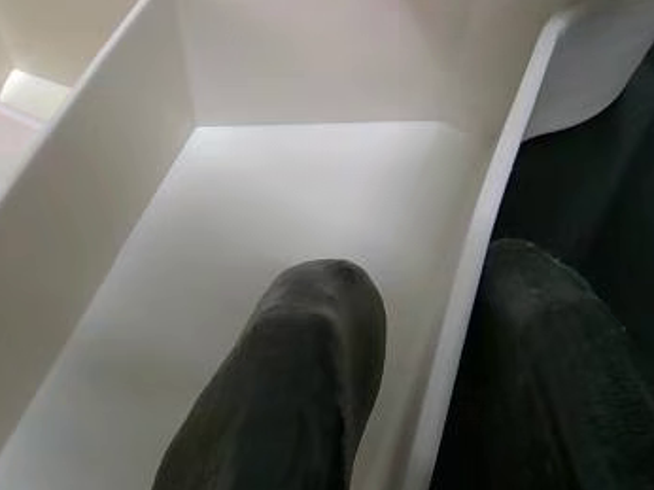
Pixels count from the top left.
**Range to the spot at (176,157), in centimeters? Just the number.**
15.2

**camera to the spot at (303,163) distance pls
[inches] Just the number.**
6.0

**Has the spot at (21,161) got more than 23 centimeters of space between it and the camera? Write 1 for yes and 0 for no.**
0

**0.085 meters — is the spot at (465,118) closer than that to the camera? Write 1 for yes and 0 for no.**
0

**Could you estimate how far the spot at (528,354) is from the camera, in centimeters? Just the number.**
7.1

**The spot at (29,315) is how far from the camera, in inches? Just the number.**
4.6

